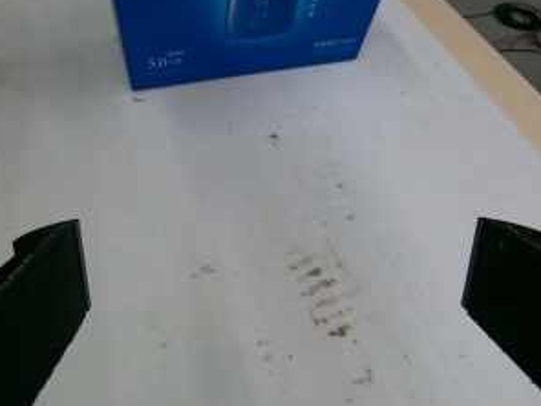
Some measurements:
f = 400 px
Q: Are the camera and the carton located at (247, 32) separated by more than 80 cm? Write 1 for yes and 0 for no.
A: 0
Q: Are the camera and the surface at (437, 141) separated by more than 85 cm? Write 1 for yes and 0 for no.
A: 0
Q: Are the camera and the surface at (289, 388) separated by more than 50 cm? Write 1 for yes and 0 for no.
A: 0
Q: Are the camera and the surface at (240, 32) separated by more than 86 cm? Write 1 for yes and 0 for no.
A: 0
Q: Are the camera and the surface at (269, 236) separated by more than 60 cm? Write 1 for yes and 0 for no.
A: 0
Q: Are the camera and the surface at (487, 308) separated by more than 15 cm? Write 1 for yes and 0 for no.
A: 0
